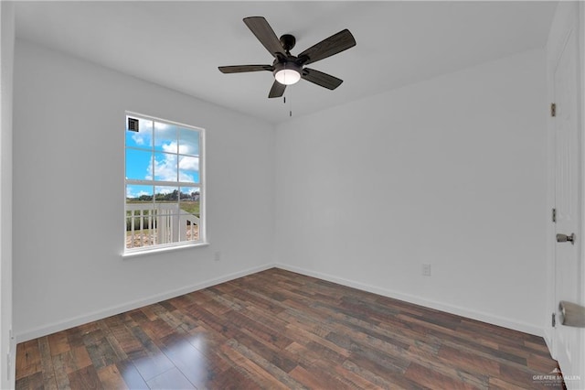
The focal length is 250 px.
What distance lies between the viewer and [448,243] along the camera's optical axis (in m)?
2.75

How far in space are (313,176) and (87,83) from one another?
297cm

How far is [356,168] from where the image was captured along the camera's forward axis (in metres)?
3.51

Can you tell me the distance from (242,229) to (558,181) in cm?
362

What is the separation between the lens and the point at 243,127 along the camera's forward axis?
13.4 feet

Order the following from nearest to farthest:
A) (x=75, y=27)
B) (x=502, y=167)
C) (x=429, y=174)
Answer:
(x=75, y=27)
(x=502, y=167)
(x=429, y=174)

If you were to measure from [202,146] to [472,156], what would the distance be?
11.0ft

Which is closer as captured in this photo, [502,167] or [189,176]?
[502,167]

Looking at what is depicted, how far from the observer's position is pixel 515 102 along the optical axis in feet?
7.84

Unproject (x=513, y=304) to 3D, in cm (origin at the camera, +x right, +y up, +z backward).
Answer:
(211, -105, -239)

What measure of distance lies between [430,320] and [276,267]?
8.39 ft

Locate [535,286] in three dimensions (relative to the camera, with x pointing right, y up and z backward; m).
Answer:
(2.24, -0.84, -2.30)

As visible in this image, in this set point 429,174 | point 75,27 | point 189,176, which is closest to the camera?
point 75,27

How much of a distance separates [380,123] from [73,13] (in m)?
3.17

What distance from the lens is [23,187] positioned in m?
2.19

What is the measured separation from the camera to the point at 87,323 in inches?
97.7

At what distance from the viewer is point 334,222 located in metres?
3.76

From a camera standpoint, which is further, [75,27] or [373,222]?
[373,222]

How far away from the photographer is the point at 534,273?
2.31m

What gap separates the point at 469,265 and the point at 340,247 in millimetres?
1558

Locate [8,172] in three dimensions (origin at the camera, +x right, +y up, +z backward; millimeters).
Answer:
(-1673, 132, -1472)

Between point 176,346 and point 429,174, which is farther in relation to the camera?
point 429,174

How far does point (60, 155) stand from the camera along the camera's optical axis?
2402 mm
